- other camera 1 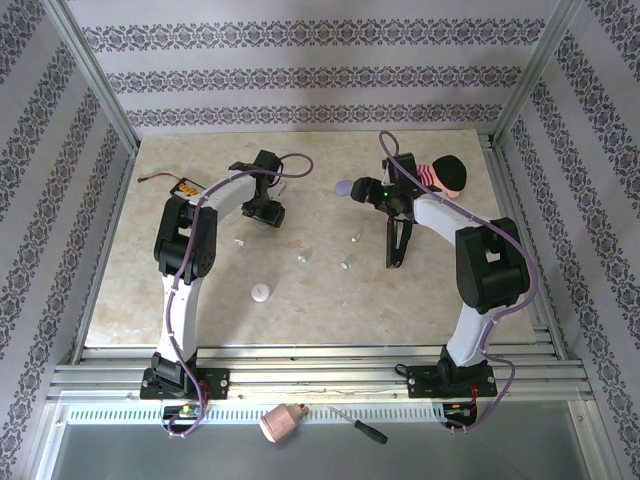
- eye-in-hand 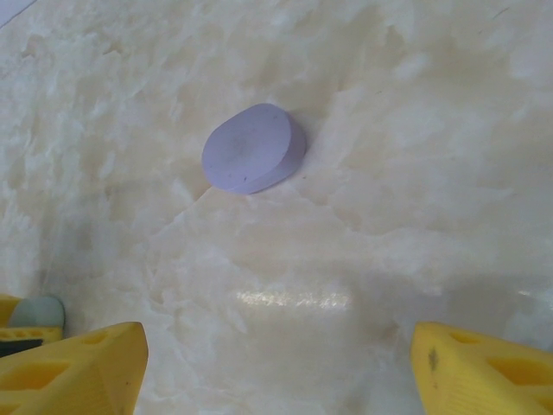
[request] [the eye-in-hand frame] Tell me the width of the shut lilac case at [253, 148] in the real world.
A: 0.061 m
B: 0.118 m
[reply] A
